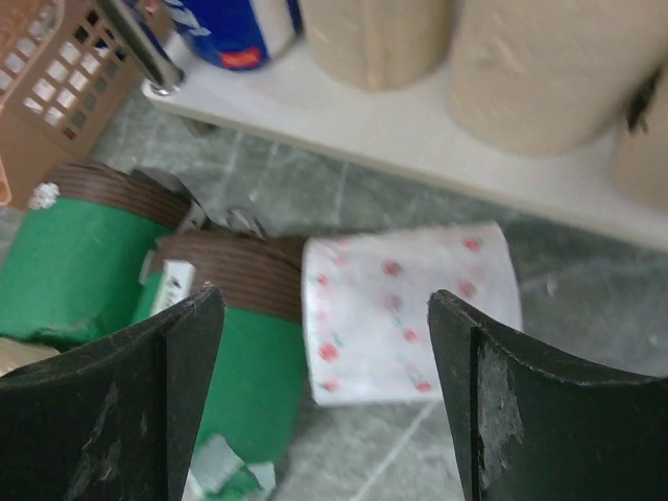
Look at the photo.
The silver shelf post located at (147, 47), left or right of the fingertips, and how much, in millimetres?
left: 142 millimetres
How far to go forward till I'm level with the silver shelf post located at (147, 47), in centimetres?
22.3 centimetres
